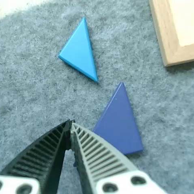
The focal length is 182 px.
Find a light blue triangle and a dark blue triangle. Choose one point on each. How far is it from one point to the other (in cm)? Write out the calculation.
Light blue triangle: at (80, 50), depth ~ 12.8 cm
Dark blue triangle: at (118, 121), depth ~ 12.0 cm
Gap across the image ~ 5.5 cm
Depth gap = 12.8 - 12.0 = 0.8 cm
Straight-line distance = sqrt(gap across the image**2 + depth gap**2) = sqrt(5.5**2 + 0.8**2) = 5.6 cm
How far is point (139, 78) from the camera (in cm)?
12.8
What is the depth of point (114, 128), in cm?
12.0
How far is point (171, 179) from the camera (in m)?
0.120
